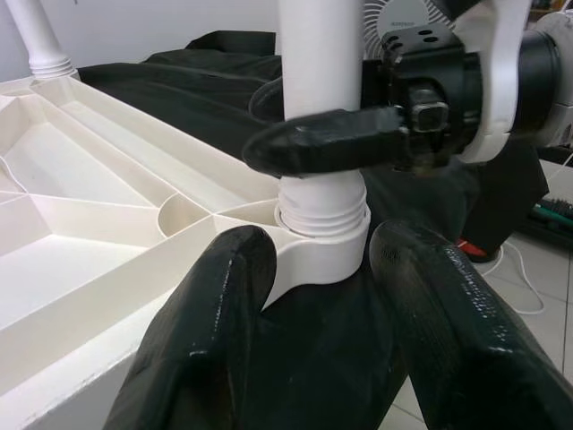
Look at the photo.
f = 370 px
Find the distance between pixel [508, 78] and the camera.

14 centimeters

Which has the lower depth value, pixel [330, 253] or pixel [418, 237]?

Pixel [418, 237]

Which is the far one, pixel [413, 317] or pixel [302, 328]?

Pixel [302, 328]

From the camera, how far is pixel [390, 130]?

15 centimeters

